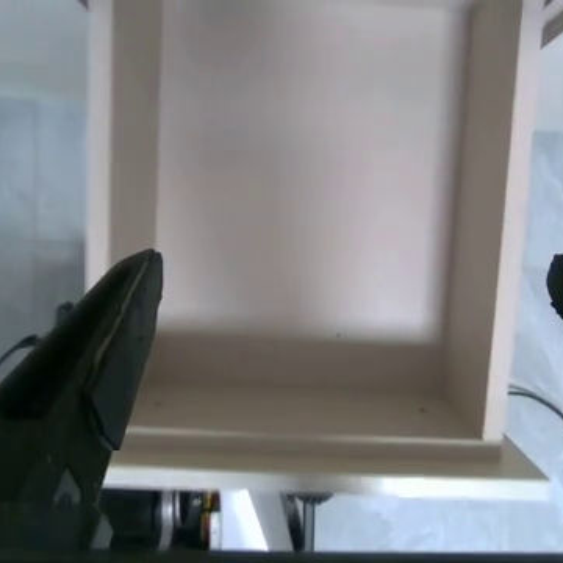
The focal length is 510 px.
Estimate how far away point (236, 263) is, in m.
0.546
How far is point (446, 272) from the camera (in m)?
0.545
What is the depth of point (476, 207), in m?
0.476
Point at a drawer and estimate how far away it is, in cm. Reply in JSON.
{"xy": [346, 263], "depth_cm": 54.5}
